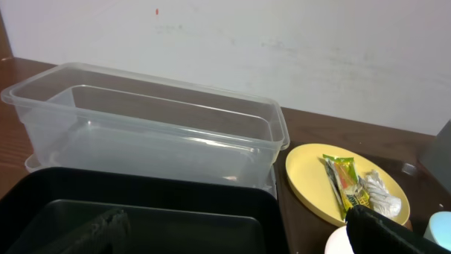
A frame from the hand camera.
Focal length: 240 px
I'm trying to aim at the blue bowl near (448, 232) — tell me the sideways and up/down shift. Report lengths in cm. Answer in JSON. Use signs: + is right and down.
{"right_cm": 27.2, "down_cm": 17.7}

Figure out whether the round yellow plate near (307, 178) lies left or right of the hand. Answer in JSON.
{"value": "right"}

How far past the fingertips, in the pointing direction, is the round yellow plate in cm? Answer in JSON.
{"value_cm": 23.9}

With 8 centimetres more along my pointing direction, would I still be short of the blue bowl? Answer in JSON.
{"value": true}

